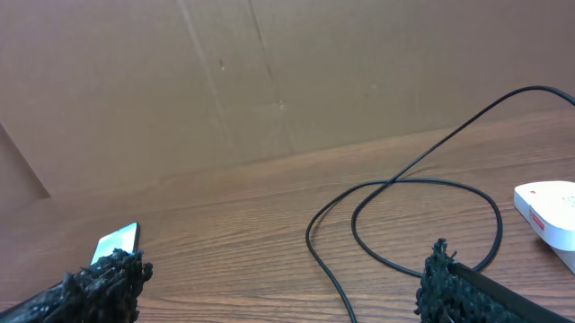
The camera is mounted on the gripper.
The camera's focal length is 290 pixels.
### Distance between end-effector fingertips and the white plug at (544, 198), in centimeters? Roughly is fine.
33

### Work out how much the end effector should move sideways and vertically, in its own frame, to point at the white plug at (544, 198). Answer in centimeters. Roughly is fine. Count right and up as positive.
26, -9

